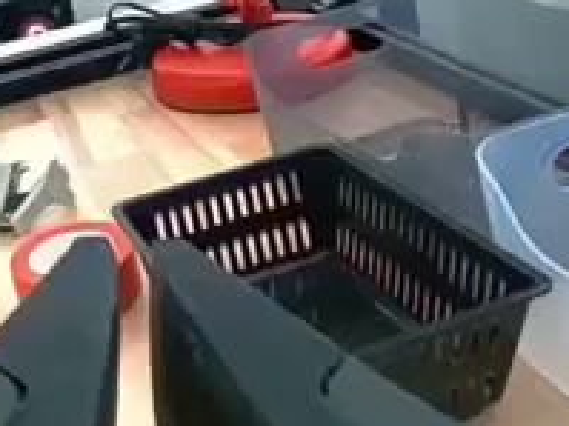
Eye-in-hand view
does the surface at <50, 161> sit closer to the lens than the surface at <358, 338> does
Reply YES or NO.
NO

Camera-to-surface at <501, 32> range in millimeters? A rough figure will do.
Around 552 mm.

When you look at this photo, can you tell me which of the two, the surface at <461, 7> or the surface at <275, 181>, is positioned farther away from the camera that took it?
It's the surface at <461, 7>.

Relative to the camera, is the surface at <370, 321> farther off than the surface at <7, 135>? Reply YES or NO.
NO

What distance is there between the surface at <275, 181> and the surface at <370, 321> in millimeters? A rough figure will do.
78 mm

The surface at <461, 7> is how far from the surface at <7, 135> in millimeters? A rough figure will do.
About 329 mm.

